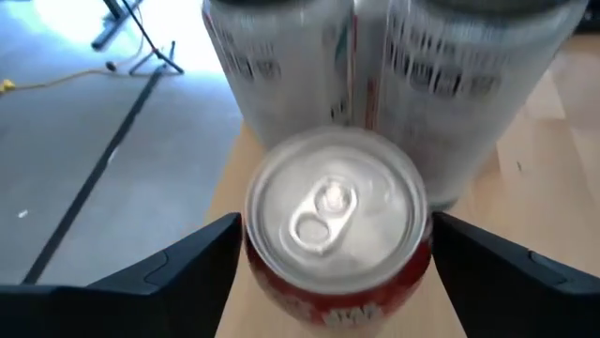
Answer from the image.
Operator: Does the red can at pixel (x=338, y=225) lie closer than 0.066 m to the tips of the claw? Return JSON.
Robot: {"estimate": true}
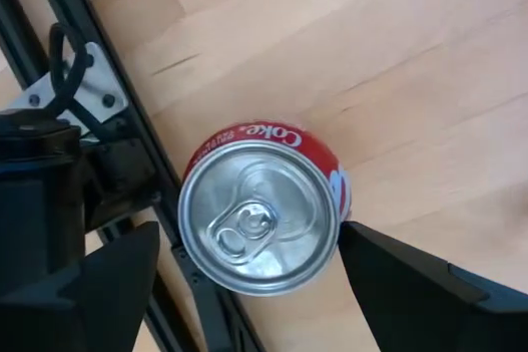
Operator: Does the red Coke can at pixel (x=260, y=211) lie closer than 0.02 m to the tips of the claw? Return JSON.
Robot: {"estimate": true}
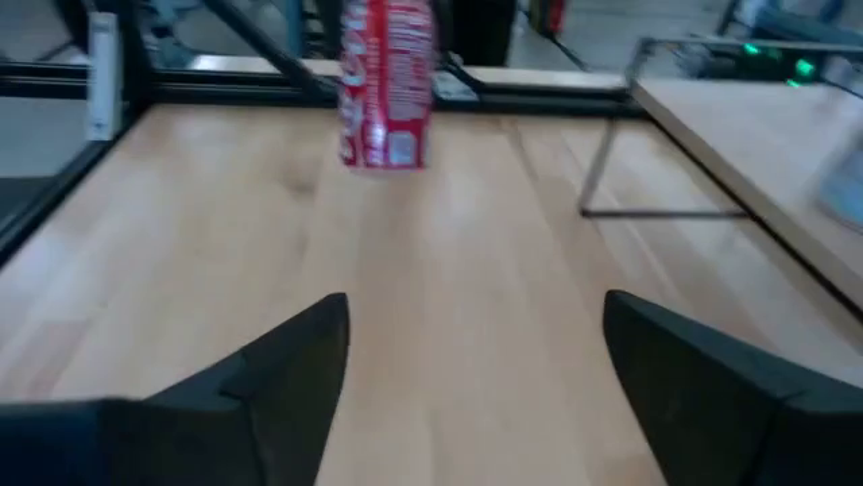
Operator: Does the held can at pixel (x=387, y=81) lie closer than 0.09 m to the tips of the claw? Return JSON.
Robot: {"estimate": false}
